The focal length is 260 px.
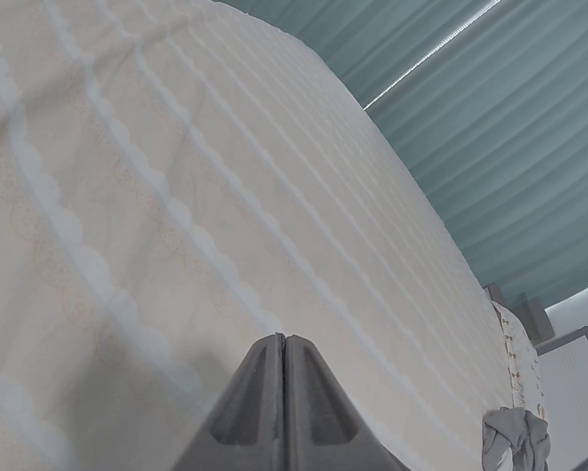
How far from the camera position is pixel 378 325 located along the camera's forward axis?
0.317m

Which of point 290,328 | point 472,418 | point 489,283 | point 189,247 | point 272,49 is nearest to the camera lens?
point 189,247

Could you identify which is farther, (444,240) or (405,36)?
(405,36)

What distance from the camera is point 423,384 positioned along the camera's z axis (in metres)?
0.335

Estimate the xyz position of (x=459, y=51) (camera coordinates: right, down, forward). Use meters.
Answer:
(0.836, -0.885, 0.990)

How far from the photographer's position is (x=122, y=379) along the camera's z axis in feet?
0.387

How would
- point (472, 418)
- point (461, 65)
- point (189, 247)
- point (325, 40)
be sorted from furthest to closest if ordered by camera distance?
point (325, 40) > point (461, 65) > point (472, 418) > point (189, 247)

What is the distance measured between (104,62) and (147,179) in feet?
0.457

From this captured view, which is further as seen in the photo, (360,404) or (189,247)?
(360,404)

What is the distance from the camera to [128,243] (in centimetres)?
15.2

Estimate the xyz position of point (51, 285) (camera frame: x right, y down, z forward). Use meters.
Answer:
(-0.129, 0.031, 0.108)

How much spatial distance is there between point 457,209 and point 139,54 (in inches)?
62.00

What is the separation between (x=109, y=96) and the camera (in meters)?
0.179

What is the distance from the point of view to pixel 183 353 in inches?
5.88

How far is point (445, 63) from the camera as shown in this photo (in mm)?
1049

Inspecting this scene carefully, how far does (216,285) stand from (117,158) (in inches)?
4.77

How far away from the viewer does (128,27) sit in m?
0.224

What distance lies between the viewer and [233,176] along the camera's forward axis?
0.251m

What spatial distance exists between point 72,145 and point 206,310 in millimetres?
151

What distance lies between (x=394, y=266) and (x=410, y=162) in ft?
3.696

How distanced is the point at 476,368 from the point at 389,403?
1.552ft

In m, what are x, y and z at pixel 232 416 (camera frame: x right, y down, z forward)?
(-0.015, 0.045, 0.058)

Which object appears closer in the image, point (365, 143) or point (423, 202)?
point (365, 143)
